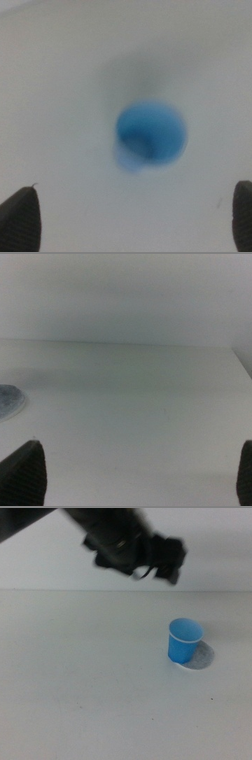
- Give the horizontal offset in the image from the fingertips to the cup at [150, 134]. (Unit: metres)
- 0.026m to the right.
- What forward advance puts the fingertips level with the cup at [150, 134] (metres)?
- Approximately 0.252m.
